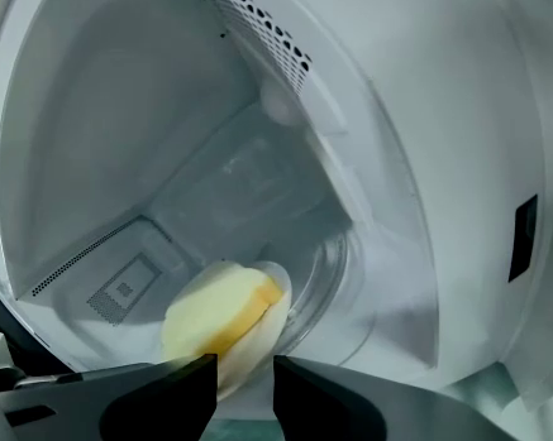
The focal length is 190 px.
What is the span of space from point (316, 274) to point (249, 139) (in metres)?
0.205

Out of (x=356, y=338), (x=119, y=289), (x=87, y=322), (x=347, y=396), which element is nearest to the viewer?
(x=347, y=396)

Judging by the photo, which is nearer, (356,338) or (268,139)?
(356,338)

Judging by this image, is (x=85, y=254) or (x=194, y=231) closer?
(x=85, y=254)

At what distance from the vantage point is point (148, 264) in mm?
283

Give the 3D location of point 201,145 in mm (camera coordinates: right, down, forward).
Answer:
(-102, -109, 259)

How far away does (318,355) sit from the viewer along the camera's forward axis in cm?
9.6

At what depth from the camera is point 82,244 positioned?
17.3 cm

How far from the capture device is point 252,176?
28.5cm

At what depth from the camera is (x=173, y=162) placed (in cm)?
25.0

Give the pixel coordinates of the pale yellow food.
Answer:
[206, 310]

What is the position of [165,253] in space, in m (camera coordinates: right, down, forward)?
(-0.204, 0.055, 0.313)

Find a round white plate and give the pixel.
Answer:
(265, 324)

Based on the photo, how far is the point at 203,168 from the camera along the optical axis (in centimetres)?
28.2

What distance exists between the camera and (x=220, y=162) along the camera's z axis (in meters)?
0.279

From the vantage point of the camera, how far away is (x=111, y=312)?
0.596 feet

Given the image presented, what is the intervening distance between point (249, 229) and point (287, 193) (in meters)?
0.083

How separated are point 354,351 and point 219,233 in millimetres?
284

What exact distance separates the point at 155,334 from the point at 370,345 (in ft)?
0.863
